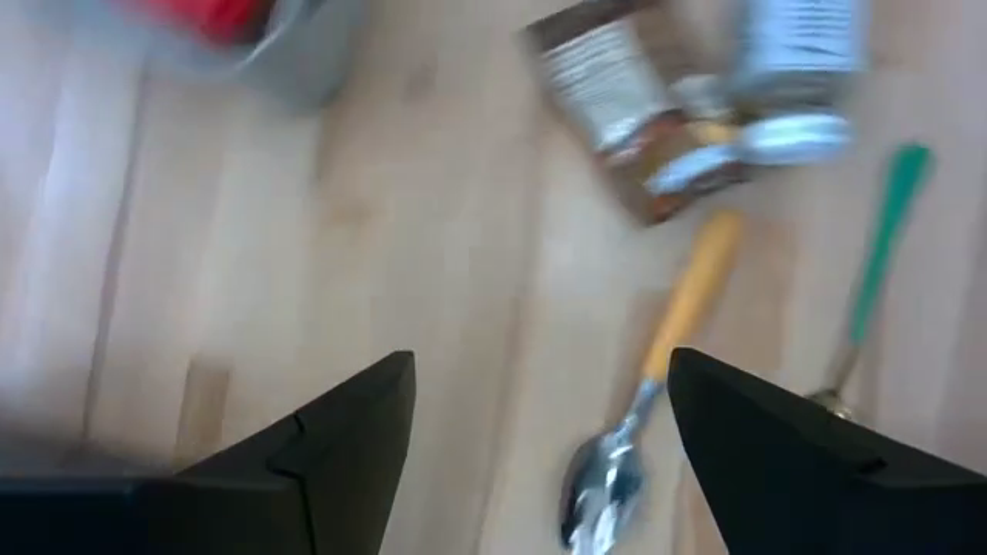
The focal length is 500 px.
Q: Would telling the robot to swing its gripper leftward in the camera frame send it toward it or away from it, with respect to the long wooden handle at (717, 241)?
A: away from it
Q: Would pushing the yellow-handled spoon at (605, 477) to the right, as seen from the camera, move it toward the teal-handled spoon at (910, 168)?
A: yes
Q: To place a cup beside the teal-handled spoon at (910, 168) on the side away from the yellow-handled spoon at (605, 477), should it go left or right of the teal-handled spoon at (910, 168) in the image?
A: right
Q: If this image were a map with north pointing down, which of the yellow-handled spoon at (605, 477) or the teal-handled spoon at (910, 168) would lie further north?
A: the yellow-handled spoon
